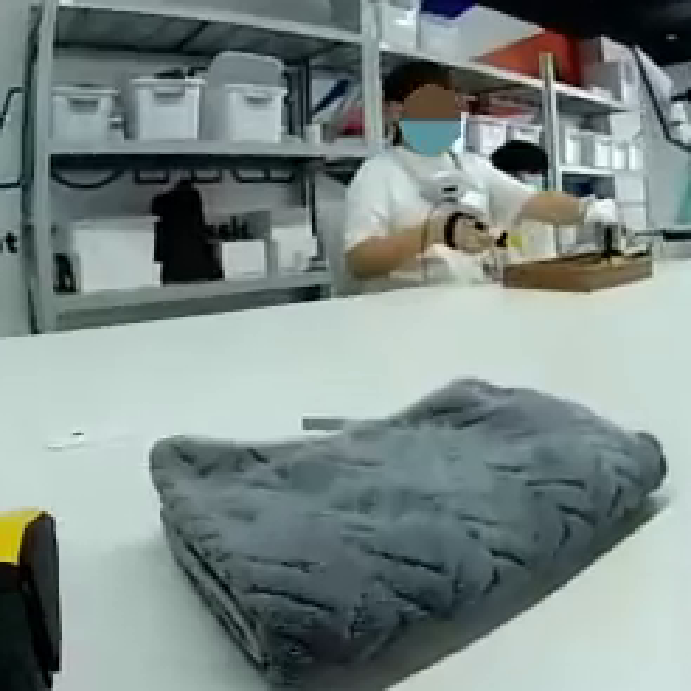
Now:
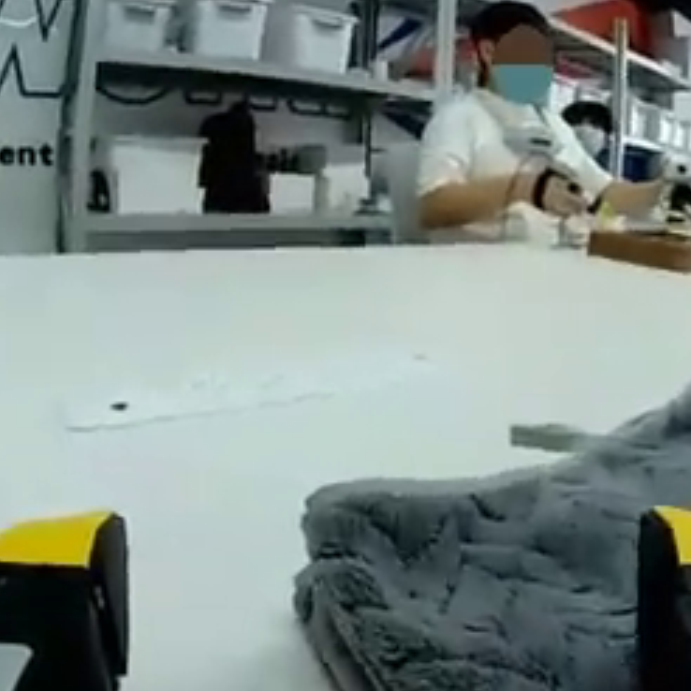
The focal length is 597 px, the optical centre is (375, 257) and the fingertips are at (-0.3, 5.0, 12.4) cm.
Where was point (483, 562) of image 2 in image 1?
[244, 481]
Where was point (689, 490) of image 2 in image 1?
[404, 448]
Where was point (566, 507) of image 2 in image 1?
[308, 455]
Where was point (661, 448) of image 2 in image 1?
[405, 425]
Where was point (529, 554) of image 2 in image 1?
[272, 476]
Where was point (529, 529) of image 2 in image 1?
[278, 464]
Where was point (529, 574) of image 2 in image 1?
[270, 487]
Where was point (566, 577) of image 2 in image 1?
[291, 488]
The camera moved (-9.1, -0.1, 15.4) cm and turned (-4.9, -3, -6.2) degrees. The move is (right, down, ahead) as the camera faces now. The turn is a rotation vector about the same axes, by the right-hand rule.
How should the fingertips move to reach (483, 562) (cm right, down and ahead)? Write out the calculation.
Same point in image 1: (244, 481)
Lens distortion: too large to triangulate
Depth by eye ≈ 14.2 cm
Right of the camera ≈ 2.9 cm
Down from the camera ≈ 8.1 cm
Offset = (right, down, depth) - fingertips = (2.9, 8.1, 14.2) - (-0.3, 5.0, 12.4) = (3.2, 3.1, 1.8) cm
If I closed now, would that point be between the fingertips? no
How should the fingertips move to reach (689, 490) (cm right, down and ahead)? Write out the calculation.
Same point in image 1: (404, 448)
Lens distortion: too large to triangulate
Depth by eye ≈ 18.1 cm
Right of the camera ≈ 11.3 cm
Down from the camera ≈ 8.4 cm
Offset = (right, down, depth) - fingertips = (11.3, 8.4, 18.1) - (-0.3, 5.0, 12.4) = (11.6, 3.4, 5.7) cm
If I closed now, would that point be between the fingertips? no
